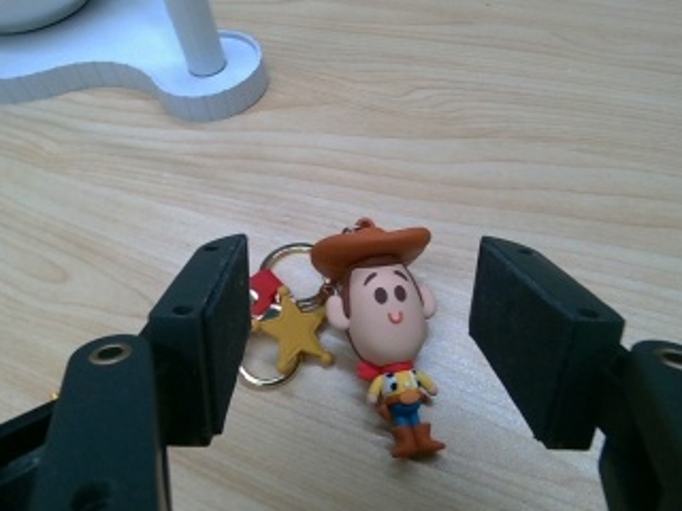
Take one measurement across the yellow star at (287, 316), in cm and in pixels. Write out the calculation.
True size ≈ 2.7 cm
Edges: (281, 286), (297, 363)
Size in the image = √((297 - 281)² + (363 - 286)²) = 79 px
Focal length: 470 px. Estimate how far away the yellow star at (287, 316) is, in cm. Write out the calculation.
Distance from the camera = focal length · true size / size in the image = 470 · 2.7 / 79 = 16.1 cm
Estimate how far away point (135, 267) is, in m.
0.186
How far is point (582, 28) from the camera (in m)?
0.260
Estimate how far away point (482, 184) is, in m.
0.198
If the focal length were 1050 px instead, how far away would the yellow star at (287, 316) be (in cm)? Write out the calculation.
Distance from the camera = focal length · true size / size in the image = 1050 · 2.7 / 79 = 35.9 cm
